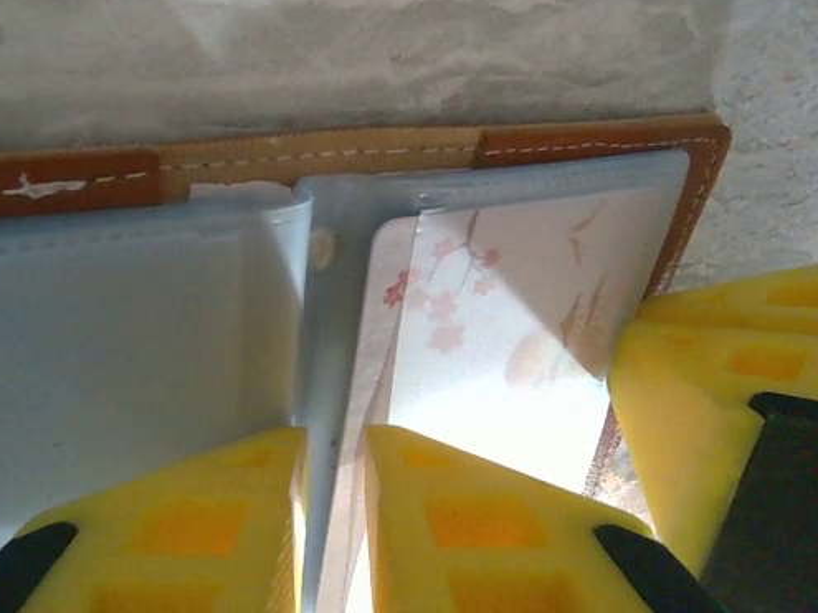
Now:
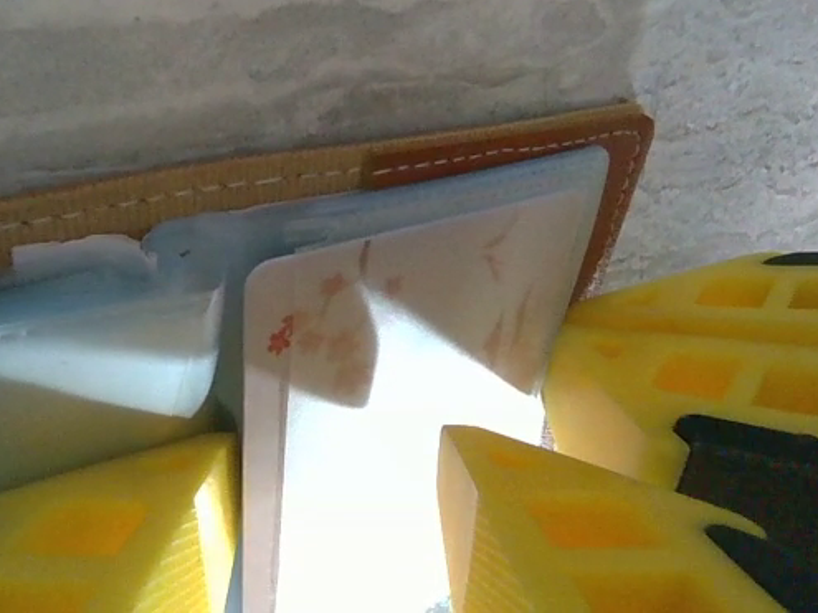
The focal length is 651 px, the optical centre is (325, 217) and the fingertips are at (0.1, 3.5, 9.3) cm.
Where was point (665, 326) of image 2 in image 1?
[734, 321]
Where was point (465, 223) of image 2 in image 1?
[557, 206]
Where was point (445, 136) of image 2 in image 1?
[547, 126]
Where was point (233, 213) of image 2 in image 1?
[366, 177]
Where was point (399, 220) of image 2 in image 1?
[502, 197]
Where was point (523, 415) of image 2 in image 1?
[588, 395]
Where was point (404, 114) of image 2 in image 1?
[512, 105]
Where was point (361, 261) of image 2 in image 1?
[468, 230]
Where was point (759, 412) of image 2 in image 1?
out of view
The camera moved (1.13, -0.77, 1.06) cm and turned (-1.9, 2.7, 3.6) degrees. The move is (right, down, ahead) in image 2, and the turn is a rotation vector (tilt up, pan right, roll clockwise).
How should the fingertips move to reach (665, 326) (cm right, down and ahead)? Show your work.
In image 1: (734, 321)
Lens distortion: small
Without the rotation = (734, 321) rotated by (1.9, -2.7, -3.6) degrees = (696, 272)
Parallax in y = 272 - 326 = -54 px
Pixels from centre = 272 - 217 = 55 px
Depth = (focal length · move down - pixels from centre · move ahead) / parallax = (651 · (-0.77) - 55 · 1.06) / (-54) = (-501.27 - 58.3) / (-54) = -559.57 / (-54) = 10.4 cm
Right of the camera = (x - centre x) · depth / focal length = (665 - 325) · 10.4 / 651 = 5.4 cm
Down from the camera = (y - centre y) · depth / focal length = (326 - 217) · 10.4 / 651 = 1.7 cm
Offset = (right, down, depth) - fingertips = (5.4, 1.7, 10.4) - (0.1, 3.5, 9.3) = (5.3, -1.8, 1.1) cm
Between the fingers? no
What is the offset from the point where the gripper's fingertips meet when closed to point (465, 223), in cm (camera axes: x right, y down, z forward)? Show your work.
In image 1: (557, 206)
Lens distortion: small
Without the rotation = (557, 206) rotated by (1.9, -2.7, -3.6) degrees = (522, 171)
Parallax in x = 522 - 465 = 57 px
Pixels from centre = 522 - 325 = 197 px
Depth = (focal length · move right - pixels from centre · move ahead) / parallax = (651 · 1.13 - 197 · 1.06) / 57 = (735.63 - 208.82) / 57 = 526.81 / 57 = 9.2 cm
Right of the camera = (x - centre x) · depth / focal length = (465 - 325) · 9.2 / 651 = 2.0 cm
Down from the camera = (y - centre y) · depth / focal length = (223 - 217) · 9.2 / 651 = 0.1 cm
Offset = (right, down, depth) - fingertips = (2.0, 0.1, 9.2) - (0.1, 3.5, 9.3) = (1.9, -3.4, -0.1) cm
Between the fingers? no
